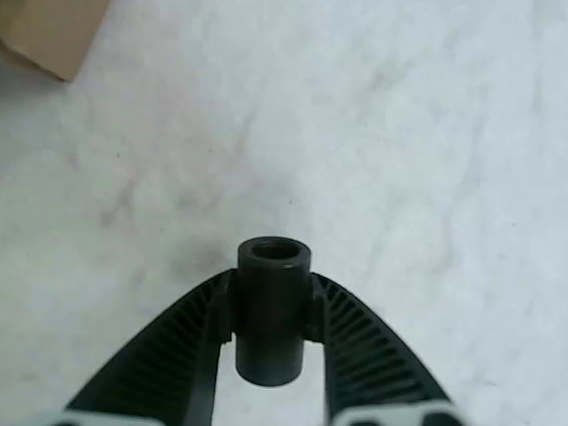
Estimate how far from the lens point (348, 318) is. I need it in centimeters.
The depth at point (348, 318) is 11.2 cm.
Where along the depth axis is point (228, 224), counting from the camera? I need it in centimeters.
The distance from the camera to point (228, 224) is 16.4 cm.
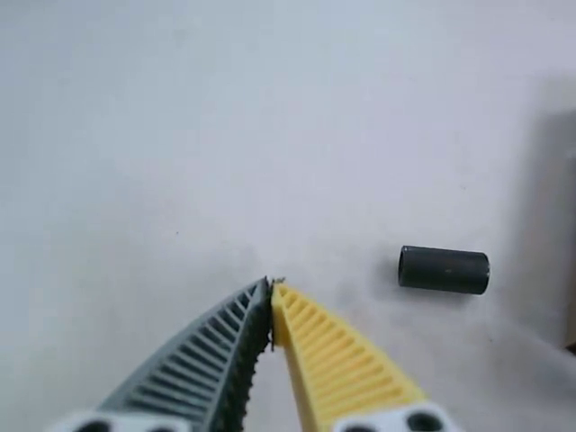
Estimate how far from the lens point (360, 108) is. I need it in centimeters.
The depth at point (360, 108) is 23.5 cm.
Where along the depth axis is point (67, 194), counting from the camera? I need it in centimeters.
The distance from the camera to point (67, 194) is 22.3 cm.
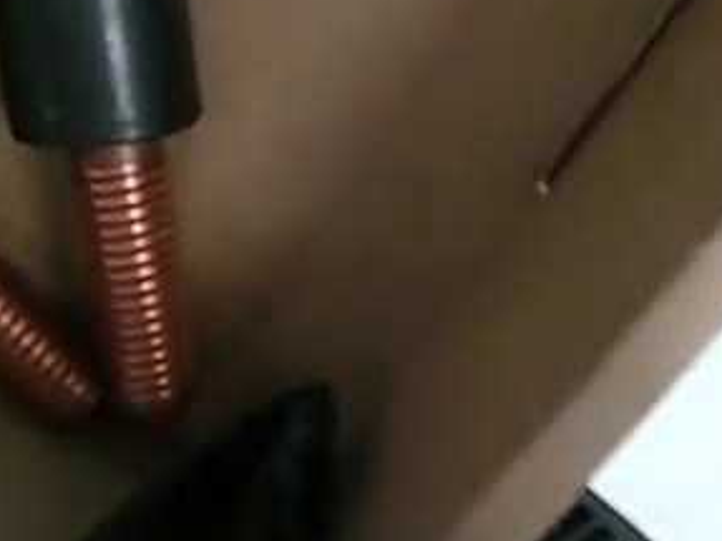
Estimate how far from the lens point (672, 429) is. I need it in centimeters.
The depth at point (672, 429) is 13.2 cm.
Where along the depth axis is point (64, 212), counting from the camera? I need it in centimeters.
The distance from the camera to point (64, 212) is 12.6 cm.
